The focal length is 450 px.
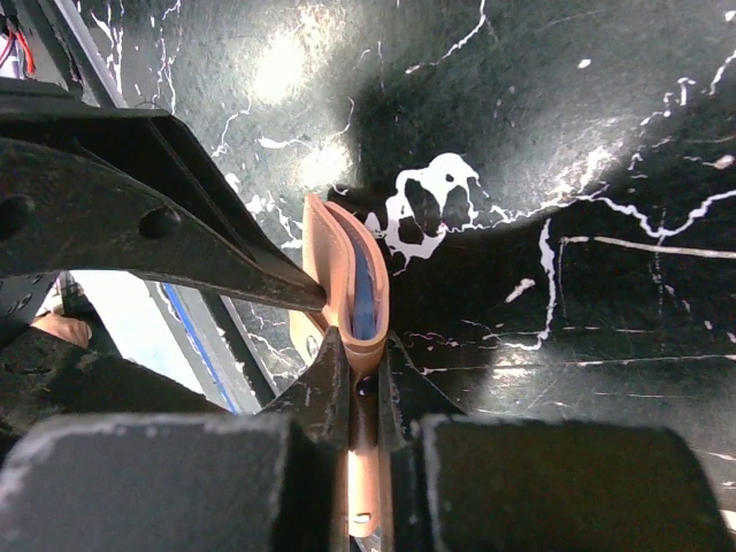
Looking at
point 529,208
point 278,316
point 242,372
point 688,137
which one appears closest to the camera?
point 688,137

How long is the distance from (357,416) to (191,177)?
0.080 metres

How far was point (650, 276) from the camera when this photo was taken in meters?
0.092

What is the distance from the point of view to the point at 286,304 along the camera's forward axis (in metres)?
0.145

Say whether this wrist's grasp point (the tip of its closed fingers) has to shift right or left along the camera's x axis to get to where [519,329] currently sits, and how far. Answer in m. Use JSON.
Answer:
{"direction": "right", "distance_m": 0.042}

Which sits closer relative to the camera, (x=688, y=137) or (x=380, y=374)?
(x=688, y=137)

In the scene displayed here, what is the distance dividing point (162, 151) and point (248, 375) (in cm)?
21.9

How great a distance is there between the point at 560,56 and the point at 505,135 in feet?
0.064

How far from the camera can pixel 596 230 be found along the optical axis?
96 millimetres

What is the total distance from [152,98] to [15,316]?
14.5 centimetres

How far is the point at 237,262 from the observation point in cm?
11.9

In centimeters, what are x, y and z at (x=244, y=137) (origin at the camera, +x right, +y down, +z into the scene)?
(-5.2, -5.9, 18.3)

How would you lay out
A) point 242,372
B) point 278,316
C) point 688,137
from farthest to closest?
1. point 242,372
2. point 278,316
3. point 688,137

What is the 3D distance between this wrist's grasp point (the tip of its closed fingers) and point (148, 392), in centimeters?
8.3

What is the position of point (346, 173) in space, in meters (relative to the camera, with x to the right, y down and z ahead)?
(-0.008, -0.035, 0.147)

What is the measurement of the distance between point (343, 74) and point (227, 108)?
0.247 ft

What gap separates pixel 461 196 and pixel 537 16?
44mm

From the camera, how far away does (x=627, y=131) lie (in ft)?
0.276

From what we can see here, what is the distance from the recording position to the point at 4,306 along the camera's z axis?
0.124m

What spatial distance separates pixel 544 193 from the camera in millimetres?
101

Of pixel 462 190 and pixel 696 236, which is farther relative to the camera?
pixel 462 190

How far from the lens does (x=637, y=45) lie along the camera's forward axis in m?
0.077

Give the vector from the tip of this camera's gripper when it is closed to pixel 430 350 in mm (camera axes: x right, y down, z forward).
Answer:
(22, 4, 5)

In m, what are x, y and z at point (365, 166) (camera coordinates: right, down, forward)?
(-0.002, -0.035, 0.139)

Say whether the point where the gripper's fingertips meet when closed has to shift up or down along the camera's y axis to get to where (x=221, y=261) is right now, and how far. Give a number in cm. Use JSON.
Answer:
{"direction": "up", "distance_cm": 2.4}

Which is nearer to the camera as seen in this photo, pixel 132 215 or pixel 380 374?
pixel 132 215

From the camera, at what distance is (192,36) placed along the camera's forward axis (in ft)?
0.591
